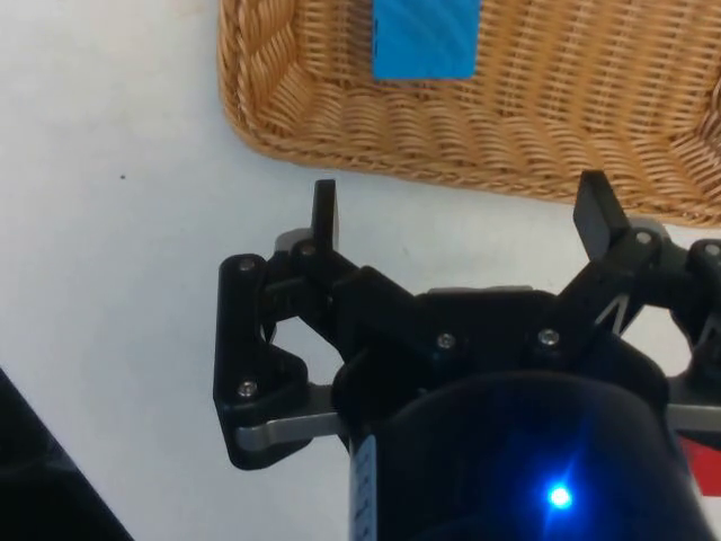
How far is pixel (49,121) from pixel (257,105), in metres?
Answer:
0.151 m
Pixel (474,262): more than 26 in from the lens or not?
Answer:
No
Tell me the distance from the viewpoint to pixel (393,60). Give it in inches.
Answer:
12.9 in
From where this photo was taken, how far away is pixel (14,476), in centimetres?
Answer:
159.3 cm
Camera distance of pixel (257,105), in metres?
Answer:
0.351 m
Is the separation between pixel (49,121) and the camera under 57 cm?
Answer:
Yes
